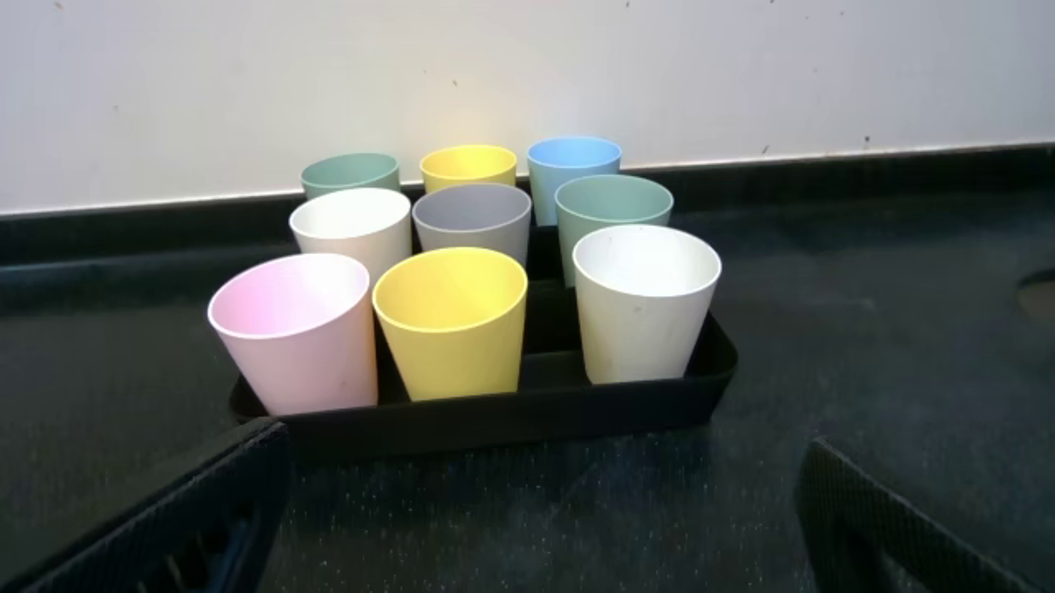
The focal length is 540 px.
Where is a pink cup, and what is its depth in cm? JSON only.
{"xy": [290, 313], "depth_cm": 28.8}
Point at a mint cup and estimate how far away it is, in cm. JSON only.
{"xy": [602, 200], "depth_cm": 37.1}
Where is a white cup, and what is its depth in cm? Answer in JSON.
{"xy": [647, 266], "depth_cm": 30.2}
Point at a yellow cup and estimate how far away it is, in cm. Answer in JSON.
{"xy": [449, 294], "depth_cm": 29.3}
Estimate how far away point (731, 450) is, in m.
0.277
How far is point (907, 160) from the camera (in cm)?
50.7
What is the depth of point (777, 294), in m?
0.403
